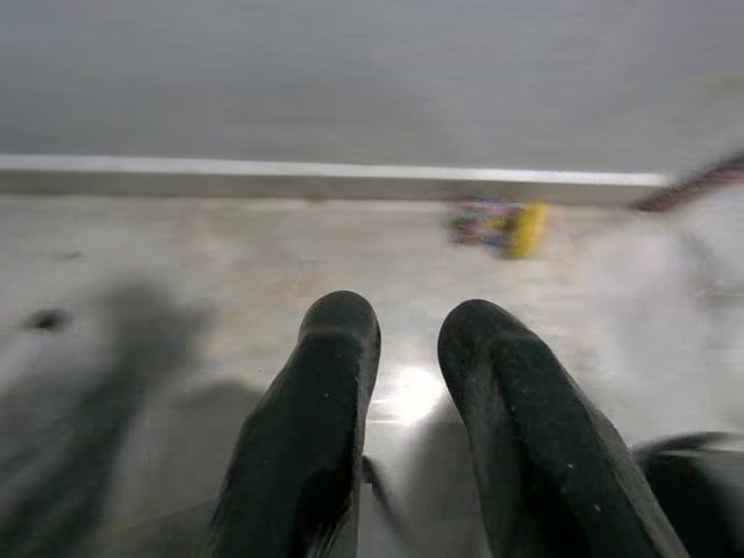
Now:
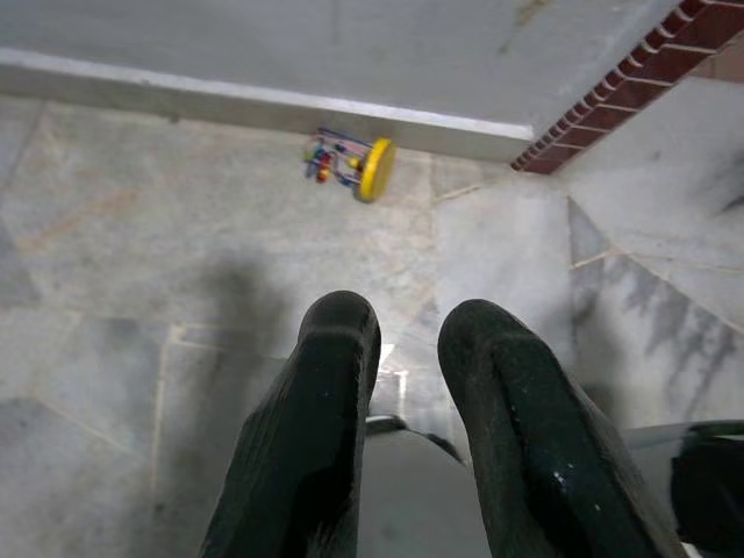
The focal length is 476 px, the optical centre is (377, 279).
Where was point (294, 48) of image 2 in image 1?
[481, 134]
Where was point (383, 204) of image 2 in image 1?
[529, 259]
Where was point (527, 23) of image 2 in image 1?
[718, 99]
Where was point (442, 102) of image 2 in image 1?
[592, 164]
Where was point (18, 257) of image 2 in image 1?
[192, 355]
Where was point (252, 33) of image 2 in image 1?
[448, 125]
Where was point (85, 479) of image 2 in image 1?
out of view
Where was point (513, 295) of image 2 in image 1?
[654, 330]
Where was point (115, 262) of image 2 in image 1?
[286, 347]
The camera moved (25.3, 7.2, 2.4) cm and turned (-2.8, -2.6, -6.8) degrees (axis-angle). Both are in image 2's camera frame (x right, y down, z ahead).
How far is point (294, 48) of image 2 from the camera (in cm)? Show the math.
In image 1: (481, 134)
Lens distortion: small
With the camera's turn undone = (481, 134) rotated by (2.8, 2.6, 6.8) degrees = (524, 121)
Shift in x = 524 - 294 = 230 px
Pixels from centre = 524 - 377 = 147 px
Depth = (focal length · move right - pixels from centre · move ahead) / shift = (476 · 25.3 - 147 · 2.4) / 230 = (12042.8 - 352.8) / 230 = 11690 / 230 = 50.8 cm
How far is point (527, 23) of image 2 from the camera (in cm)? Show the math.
In image 1: (718, 99)
Lens distortion: small
With the camera's turn undone = (718, 99) rotated by (2.8, 2.6, 6.8) degrees = (780, 111)
Shift in x = 780 - 527 = 253 px
Pixels from centre = 780 - 377 = 403 px
Depth = (focal length · move right - pixels from centre · move ahead) / shift = (476 · 25.3 - 403 · 2.4) / 253 = (12042.8 - 967.2) / 253 = 11075.6 / 253 = 43.8 cm
